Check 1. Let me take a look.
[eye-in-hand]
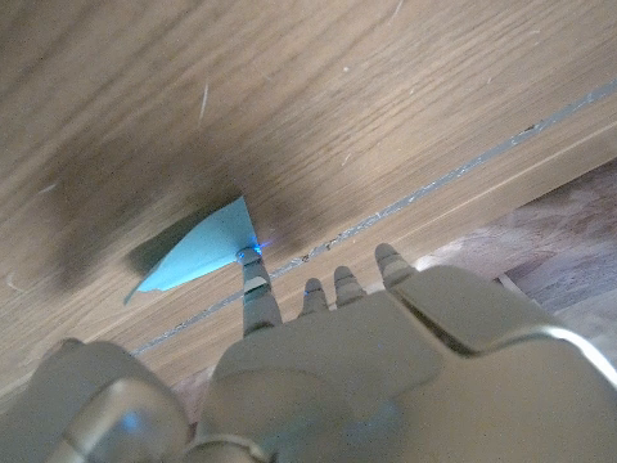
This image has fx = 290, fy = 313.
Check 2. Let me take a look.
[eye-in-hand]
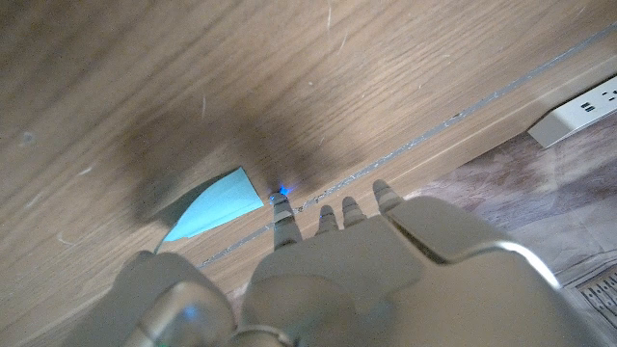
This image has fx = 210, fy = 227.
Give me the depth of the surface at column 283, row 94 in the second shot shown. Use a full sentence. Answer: From the lens, the surface at column 283, row 94 in the second shot shown is about 11.7 centimetres away.
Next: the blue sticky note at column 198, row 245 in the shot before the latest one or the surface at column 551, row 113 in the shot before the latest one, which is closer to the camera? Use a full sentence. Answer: The nearer to the camera, of the blue sticky note at column 198, row 245 in the shot before the latest one and the surface at column 551, row 113 in the shot before the latest one, is the blue sticky note at column 198, row 245 in the shot before the latest one.
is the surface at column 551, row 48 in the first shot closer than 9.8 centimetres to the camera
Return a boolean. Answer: false
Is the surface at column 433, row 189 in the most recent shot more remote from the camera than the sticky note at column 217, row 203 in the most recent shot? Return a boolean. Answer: true
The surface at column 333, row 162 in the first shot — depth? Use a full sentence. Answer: From the lens, the surface at column 333, row 162 in the first shot is about 16.6 centimetres away.
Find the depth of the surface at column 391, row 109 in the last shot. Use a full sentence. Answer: In camera coordinates, the surface at column 391, row 109 in the last shot has a depth of 17.7 centimetres.
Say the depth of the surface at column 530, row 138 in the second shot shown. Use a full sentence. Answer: The camera is separated from the surface at column 530, row 138 in the second shot shown by 45.0 centimetres.
